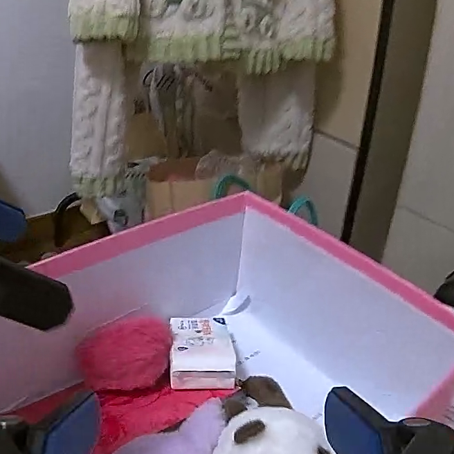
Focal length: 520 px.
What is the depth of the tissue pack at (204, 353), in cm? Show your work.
Real size ≈ 4.4 cm
Endpoints: (169, 353), (235, 353)
Size in pixels = 235 - 169 = 66 px
Distance = focal length × real size / size in pixels = 520 × 4.4 / 66 = 34.7 cm
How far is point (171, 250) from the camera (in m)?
0.37
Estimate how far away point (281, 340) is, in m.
0.41
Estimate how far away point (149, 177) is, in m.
1.27
